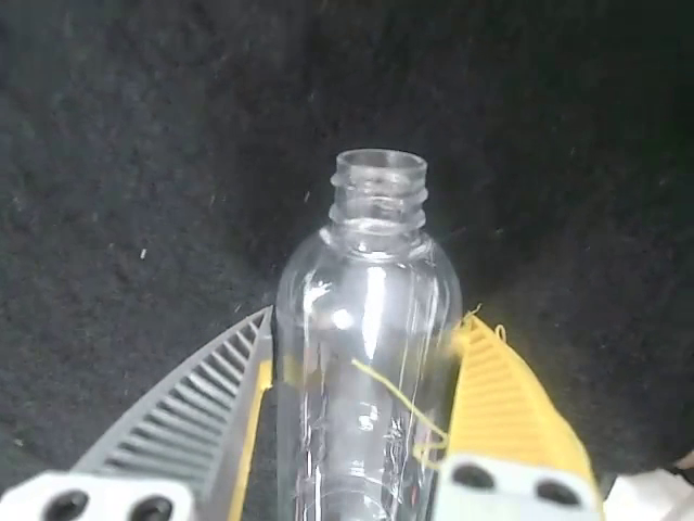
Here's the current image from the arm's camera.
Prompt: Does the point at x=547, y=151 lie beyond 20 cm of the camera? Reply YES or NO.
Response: NO.

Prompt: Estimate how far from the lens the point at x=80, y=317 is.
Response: 14.6 cm.

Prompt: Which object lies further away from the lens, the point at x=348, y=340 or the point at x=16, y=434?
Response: The point at x=16, y=434.

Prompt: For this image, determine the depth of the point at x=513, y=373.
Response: 10.5 cm.

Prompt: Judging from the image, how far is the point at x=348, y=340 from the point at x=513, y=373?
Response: 3.6 cm.

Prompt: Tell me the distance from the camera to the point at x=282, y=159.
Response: 12.4 cm.

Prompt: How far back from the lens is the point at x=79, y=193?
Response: 13.1 cm.

